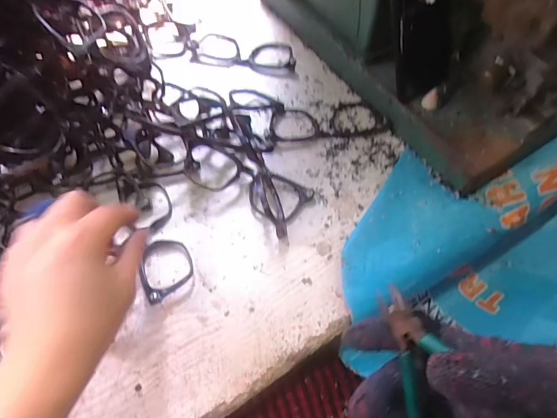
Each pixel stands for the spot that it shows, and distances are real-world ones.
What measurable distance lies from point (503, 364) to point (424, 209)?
226mm

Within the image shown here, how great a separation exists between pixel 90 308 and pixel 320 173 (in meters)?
0.280

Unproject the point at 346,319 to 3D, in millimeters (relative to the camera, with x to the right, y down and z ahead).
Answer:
(65, 105, 366)

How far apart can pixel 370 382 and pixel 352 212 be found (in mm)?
194

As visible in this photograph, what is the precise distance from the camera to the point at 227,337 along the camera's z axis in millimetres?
360

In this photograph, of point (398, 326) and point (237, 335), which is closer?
point (398, 326)

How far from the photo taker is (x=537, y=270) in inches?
21.17

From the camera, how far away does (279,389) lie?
44.1 cm

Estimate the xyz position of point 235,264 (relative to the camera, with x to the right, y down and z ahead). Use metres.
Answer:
(-0.043, 0.056, 0.393)

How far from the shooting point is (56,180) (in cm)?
40.5

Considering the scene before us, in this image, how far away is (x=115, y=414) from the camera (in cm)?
33.3

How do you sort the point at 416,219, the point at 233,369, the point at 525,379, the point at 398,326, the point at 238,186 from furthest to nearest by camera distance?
1. the point at 238,186
2. the point at 416,219
3. the point at 233,369
4. the point at 398,326
5. the point at 525,379

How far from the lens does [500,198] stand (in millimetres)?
422

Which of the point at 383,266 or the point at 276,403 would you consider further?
the point at 276,403

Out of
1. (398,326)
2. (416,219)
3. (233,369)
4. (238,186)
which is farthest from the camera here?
(238,186)

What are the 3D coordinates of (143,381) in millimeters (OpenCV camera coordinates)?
(-119, 152, 344)

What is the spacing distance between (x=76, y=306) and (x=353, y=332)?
0.590 ft

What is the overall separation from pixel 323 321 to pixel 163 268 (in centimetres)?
16.7

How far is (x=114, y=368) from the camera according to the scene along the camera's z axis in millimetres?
349

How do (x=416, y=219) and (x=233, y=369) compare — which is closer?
(x=233, y=369)

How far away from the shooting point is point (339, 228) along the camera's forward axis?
411 millimetres

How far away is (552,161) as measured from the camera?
1.435 ft

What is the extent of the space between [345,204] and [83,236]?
0.870 ft
